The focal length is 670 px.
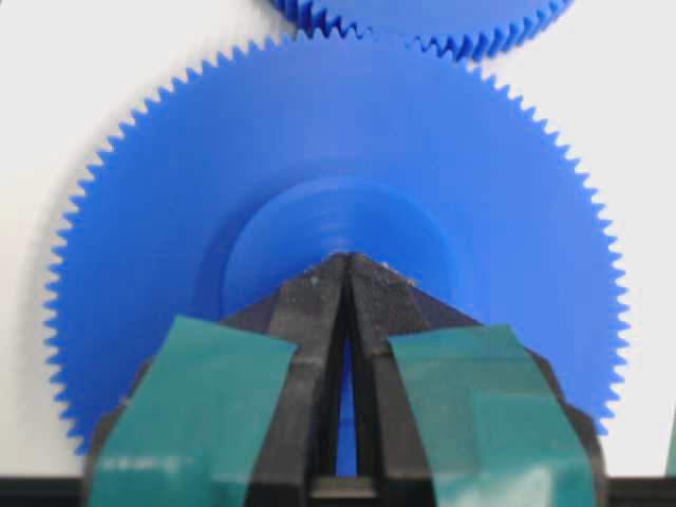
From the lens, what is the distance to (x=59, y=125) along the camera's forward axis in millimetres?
127

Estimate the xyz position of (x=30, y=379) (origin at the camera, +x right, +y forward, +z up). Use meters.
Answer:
(-0.054, 0.121, -0.024)

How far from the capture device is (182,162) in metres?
0.14

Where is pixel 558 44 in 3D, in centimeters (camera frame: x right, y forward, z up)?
(4.6, 13.3, 4.1)

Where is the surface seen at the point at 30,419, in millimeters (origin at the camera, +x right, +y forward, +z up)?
(-53, 120, -31)

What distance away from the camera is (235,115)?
5.60 inches

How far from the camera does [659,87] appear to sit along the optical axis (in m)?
0.13

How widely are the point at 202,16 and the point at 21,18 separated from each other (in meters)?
0.04

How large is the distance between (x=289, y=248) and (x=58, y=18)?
0.06m

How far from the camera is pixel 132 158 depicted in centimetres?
13.9

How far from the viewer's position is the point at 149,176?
13.9 cm

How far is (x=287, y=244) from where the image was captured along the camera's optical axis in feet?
0.46

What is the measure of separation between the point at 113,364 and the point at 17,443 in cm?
2.3

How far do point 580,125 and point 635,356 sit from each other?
4.6cm

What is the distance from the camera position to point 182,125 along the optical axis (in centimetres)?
14.1

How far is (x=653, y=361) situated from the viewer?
0.13 m
